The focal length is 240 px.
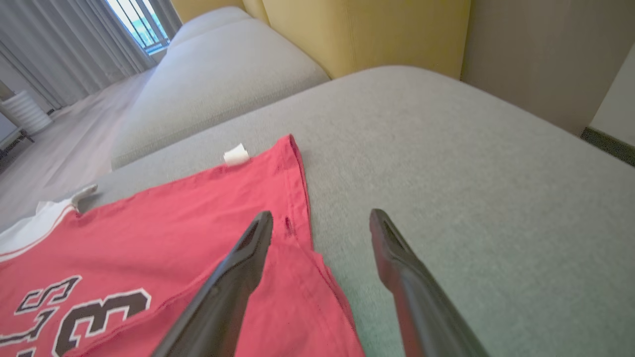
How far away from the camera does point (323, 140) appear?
0.283 metres

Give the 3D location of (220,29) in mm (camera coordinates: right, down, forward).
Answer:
(-469, -809, 1147)

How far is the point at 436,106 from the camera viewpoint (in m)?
0.290

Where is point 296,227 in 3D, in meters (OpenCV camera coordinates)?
(-0.018, 0.023, 0.199)

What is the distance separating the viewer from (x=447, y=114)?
0.275 m

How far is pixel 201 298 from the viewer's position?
0.225 feet

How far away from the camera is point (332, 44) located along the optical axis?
1.777 feet

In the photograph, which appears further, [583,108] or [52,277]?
[583,108]

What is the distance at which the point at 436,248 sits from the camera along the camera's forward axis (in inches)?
6.68

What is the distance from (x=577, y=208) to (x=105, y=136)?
7.480 ft

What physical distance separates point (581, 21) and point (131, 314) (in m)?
0.761

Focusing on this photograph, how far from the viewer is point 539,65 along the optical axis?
46.1 cm

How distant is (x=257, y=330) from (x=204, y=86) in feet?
2.023

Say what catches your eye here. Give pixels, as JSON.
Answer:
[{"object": "bright window", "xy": [131, 22]}]

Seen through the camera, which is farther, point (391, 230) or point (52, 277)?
point (52, 277)

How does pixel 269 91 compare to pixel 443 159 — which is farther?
pixel 269 91

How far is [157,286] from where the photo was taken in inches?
7.54

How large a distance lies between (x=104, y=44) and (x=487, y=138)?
394.0 cm
